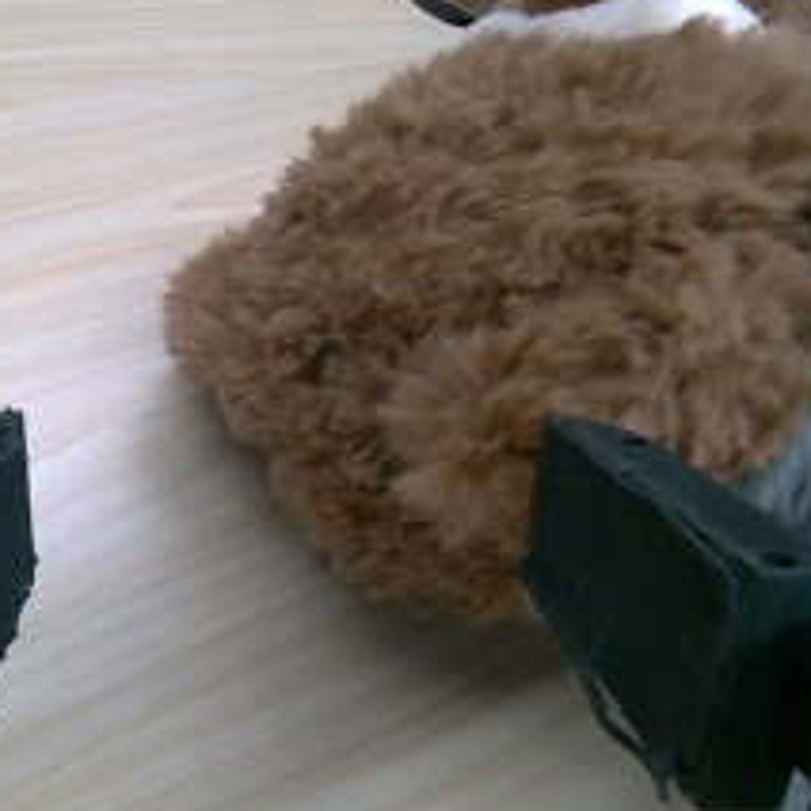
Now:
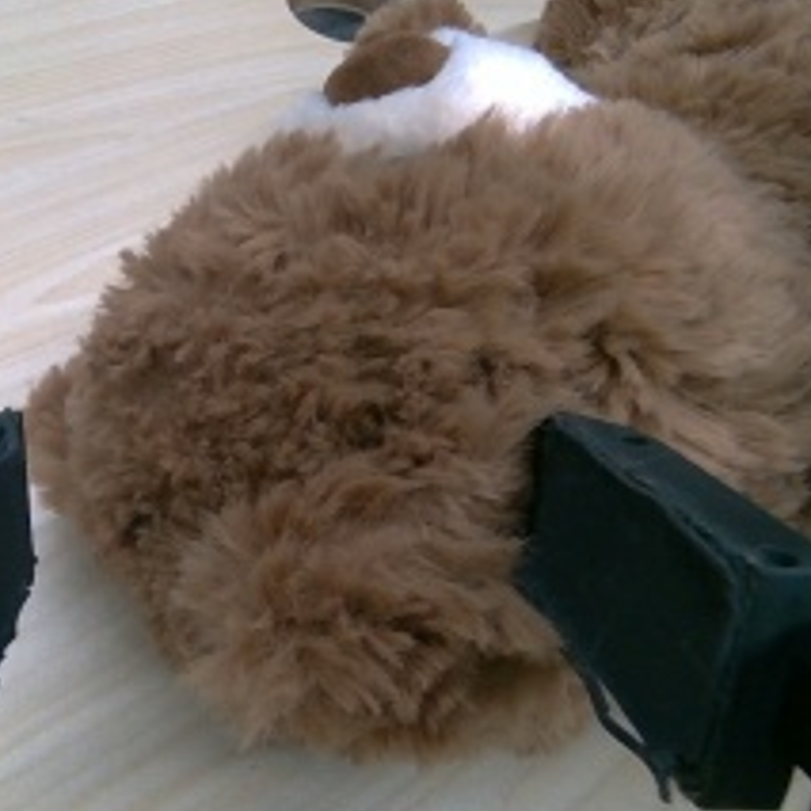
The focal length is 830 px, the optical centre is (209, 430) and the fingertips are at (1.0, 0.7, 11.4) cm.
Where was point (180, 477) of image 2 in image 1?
[389, 303]
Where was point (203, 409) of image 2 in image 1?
[419, 241]
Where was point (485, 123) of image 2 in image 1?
[699, 23]
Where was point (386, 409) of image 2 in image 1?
[618, 234]
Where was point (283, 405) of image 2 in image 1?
[506, 235]
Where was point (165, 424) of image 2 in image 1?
[377, 256]
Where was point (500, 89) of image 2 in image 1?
[708, 3]
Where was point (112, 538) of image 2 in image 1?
[292, 372]
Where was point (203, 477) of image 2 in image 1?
[414, 303]
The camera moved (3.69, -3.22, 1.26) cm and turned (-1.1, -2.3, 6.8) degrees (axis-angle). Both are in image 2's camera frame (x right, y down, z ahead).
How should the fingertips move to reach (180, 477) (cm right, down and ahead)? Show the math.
Match in image 1: (389, 303)
Lens distortion: small
With the camera's turn undone = (389, 303) rotated by (1.1, 2.3, -6.8) degrees = (407, 263)
Parallax in x = 407 - 180 = 227 px
Pixels from centre = 407 - 209 = 198 px
Depth = (focal length · move right - pixels from centre · move ahead) / parallax = (830 · 3.69 - 198 · 1.26) / 227 = (3062.7 - 249.48) / 227 = 2813.22 / 227 = 12.4 cm
Right of the camera = (x - centre x) · depth / focal length = (180 - 209) · 12.4 / 830 = -0.4 cm
Down from the camera = (y - centre y) · depth / focal length = (477 - 430) · 12.4 / 830 = 0.7 cm
Offset = (right, down, depth) - fingertips = (-0.4, 0.7, 12.4) - (1.0, 0.7, 11.4) = (-1.4, 0.0, 1.0) cm
Between the fingers? maybe
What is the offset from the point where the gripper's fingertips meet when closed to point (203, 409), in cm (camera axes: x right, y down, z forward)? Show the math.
Match in image 1: (419, 241)
Lens distortion: small
With the camera's turn undone = (419, 241) rotated by (1.1, 2.3, -6.8) degrees = (431, 196)
Parallax in x = 431 - 203 = 228 px
Pixels from centre = 431 - 209 = 222 px
Depth = (focal length · move right - pixels from centre · move ahead) / parallax = (830 · 3.69 - 222 · 1.26) / 228 = (3062.7 - 279.72) / 228 = 2782.98 / 228 = 12.2 cm
Right of the camera = (x - centre x) · depth / focal length = (203 - 209) · 12.2 / 830 = -0.1 cm
Down from the camera = (y - centre y) · depth / focal length = (409 - 430) · 12.2 / 830 = -0.3 cm
Offset = (right, down, depth) - fingertips = (-0.1, -0.3, 12.2) - (1.0, 0.7, 11.4) = (-1.1, -1.0, 0.8) cm
Between the fingers? maybe
